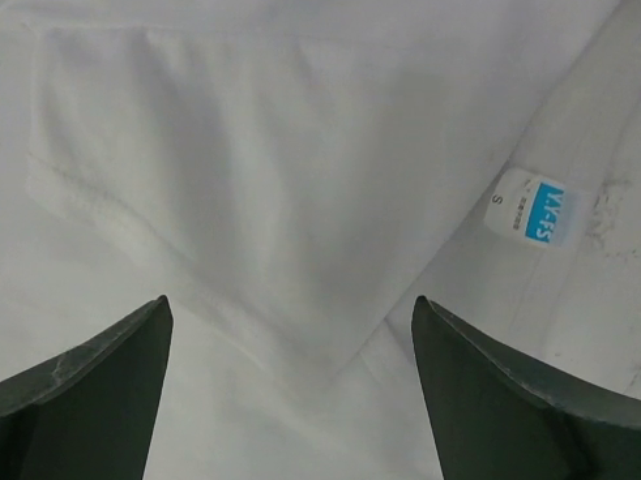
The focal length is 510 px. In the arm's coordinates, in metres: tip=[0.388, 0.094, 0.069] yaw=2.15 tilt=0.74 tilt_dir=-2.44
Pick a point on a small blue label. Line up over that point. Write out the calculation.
Small blue label: at (547, 208)
Going straight down, the gripper lands at: (305, 276)
Offset right in the picture: about 0.089 m
Offset up in the picture: about 0.028 m
Picture right, in the arm's axes = (cos(yaw), sin(yaw)) = (cos(2.15), sin(2.15)) = (-0.547, 0.837)
Picture up, in the arm's axes = (-sin(yaw), cos(yaw)) = (-0.837, -0.547)
Move = offset right * picture right + offset up * picture up = 0.089 * (-0.547, 0.837) + 0.028 * (-0.837, -0.547) = (-0.072, 0.059) m
Target = tip + move = (0.388, 0.094) + (-0.072, 0.059) = (0.316, 0.153) m
Length of the move = sqrt((-0.072)^2 + 0.059^2) = 0.093 m
Lined up before moving (within 0.02 m)? 0.093 >= 0.02, so no
